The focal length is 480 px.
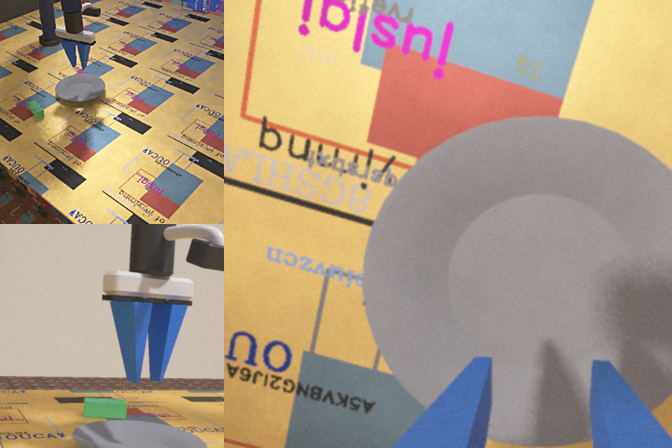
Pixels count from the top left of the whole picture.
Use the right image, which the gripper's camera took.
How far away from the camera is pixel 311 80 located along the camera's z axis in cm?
22.1

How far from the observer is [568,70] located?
0.643 feet

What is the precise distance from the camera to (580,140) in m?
0.19

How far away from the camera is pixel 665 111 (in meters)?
0.19

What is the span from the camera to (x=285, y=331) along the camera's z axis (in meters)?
0.26

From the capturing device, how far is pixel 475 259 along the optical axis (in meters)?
0.22

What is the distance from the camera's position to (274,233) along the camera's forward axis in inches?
9.56
